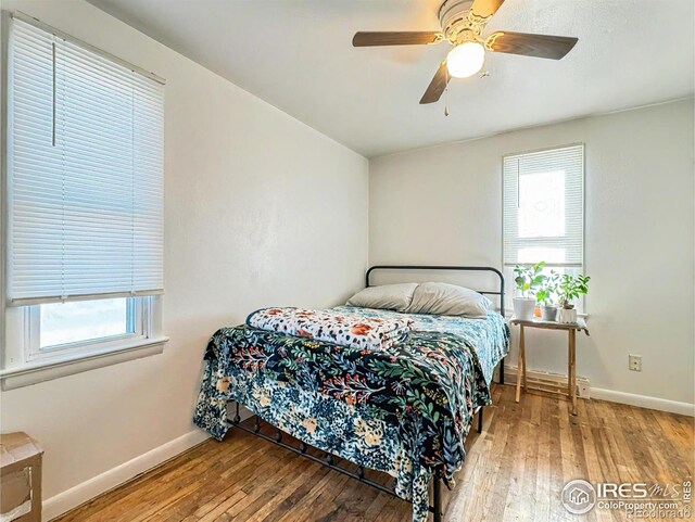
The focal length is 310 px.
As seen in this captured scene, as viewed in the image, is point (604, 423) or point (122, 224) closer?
point (122, 224)

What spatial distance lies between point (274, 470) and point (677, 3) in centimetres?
314

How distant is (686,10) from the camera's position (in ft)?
5.03

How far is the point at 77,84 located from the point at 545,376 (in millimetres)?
3861

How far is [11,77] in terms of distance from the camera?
4.21ft

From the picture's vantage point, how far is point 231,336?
1.91m

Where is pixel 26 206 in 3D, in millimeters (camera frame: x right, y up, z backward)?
(-1341, 227, -1304)

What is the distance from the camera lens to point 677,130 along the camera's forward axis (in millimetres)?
2439

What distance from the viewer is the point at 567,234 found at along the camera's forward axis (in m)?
2.81

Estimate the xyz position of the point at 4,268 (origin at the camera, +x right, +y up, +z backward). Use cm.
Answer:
(-140, -3, -127)

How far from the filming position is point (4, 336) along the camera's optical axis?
1.28m

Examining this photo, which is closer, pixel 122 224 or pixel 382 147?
pixel 122 224

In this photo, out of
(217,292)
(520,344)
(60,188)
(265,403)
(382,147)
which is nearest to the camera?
(60,188)

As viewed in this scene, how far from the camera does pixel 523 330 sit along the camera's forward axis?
9.36ft

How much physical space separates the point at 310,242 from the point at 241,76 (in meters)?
1.41

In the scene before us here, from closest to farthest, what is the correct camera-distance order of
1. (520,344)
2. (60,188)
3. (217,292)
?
1. (60,188)
2. (217,292)
3. (520,344)

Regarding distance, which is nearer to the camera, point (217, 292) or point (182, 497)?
point (182, 497)

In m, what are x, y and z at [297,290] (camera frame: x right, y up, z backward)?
(-0.45, -0.26, -2.79)

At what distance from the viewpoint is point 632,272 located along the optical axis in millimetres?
2584

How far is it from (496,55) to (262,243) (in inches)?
79.1

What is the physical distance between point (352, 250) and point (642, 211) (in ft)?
8.49

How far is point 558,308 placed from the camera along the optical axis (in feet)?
8.62

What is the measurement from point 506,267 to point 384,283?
52.1 inches
